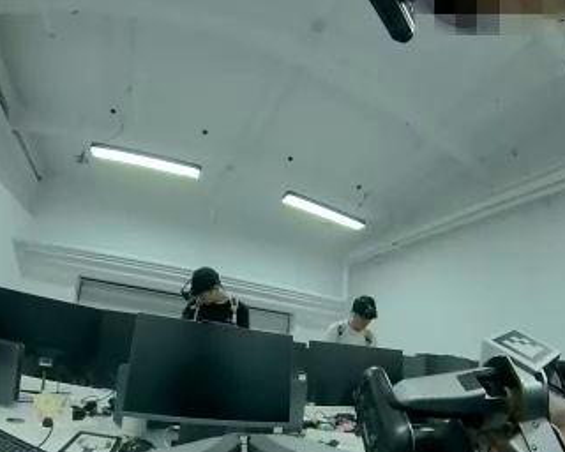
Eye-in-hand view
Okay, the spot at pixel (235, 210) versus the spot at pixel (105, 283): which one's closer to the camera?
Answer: The spot at pixel (105, 283)
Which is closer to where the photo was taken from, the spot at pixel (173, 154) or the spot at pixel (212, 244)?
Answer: The spot at pixel (173, 154)
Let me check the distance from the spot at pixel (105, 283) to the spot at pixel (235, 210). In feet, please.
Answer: Roughly 7.5 ft
